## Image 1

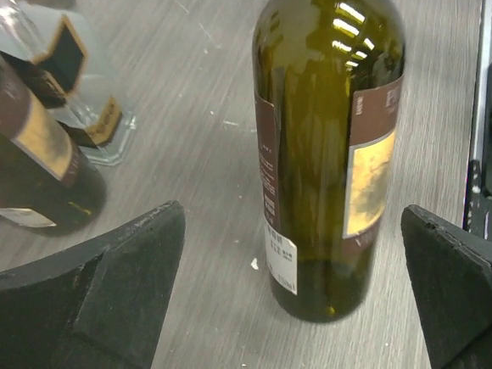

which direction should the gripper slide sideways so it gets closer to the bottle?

Right.

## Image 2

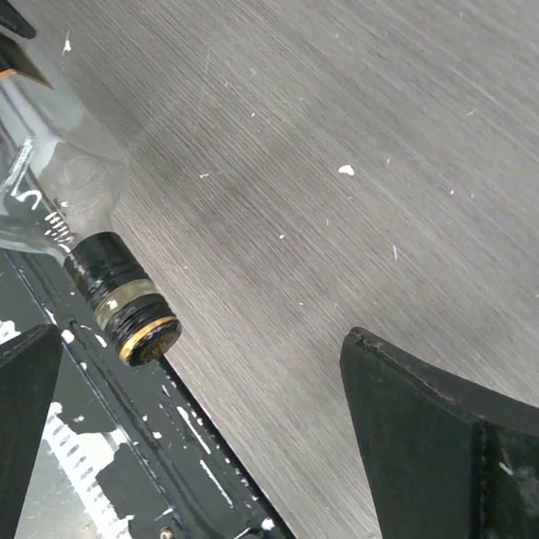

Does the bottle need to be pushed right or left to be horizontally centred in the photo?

Right.

